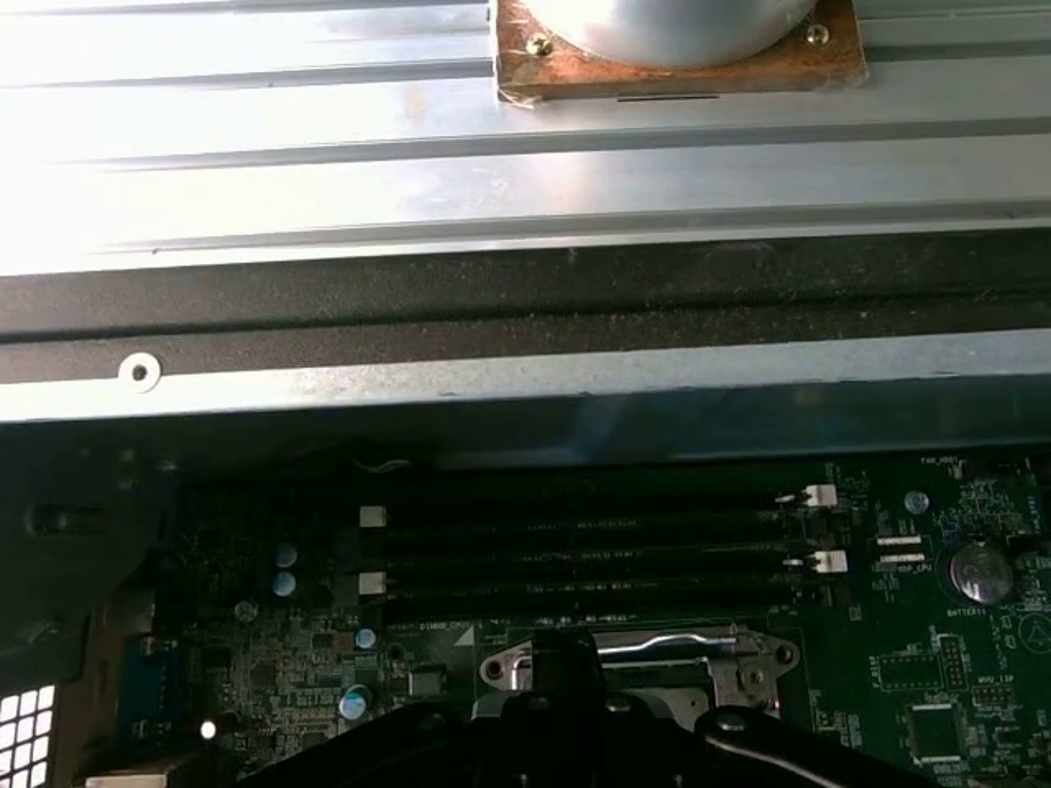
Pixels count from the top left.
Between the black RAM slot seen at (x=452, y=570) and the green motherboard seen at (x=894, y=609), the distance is 14.7 centimeters.
